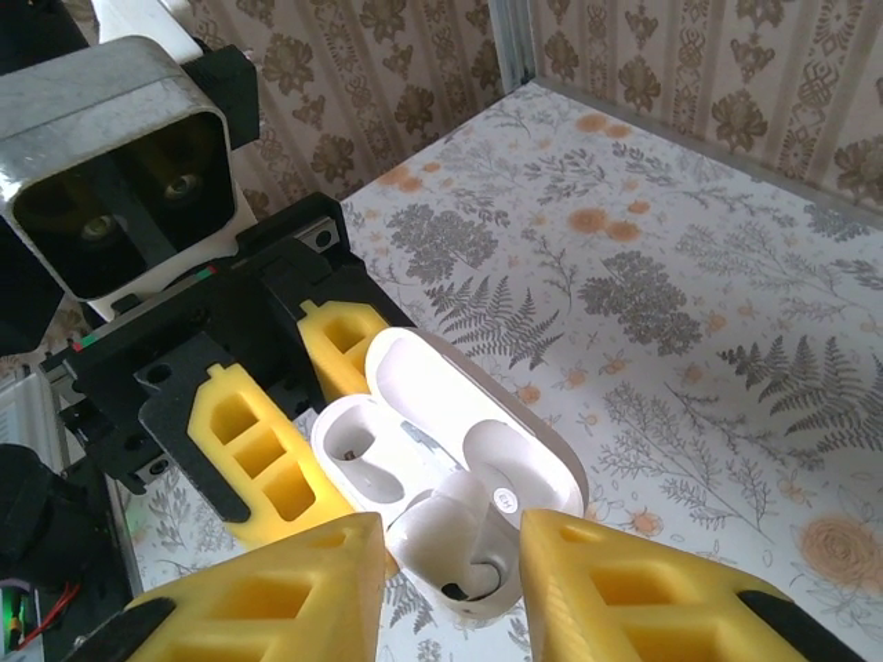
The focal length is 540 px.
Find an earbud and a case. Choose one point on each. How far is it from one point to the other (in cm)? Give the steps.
Earbud: pixel (433, 537), depth ≈ 10.5 cm
Case: pixel (433, 419), depth ≈ 12.0 cm
Offset in the image plane ≈ 2.0 cm
Depth offset = 12.0 − 10.5 = 1.5 cm
Distance = √(offset in the image plane² + depth offset²) = √(2.0² + 1.5²) = 2.5 cm
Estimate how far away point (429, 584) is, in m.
0.105
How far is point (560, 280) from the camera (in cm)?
54.2
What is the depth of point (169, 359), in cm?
13.6
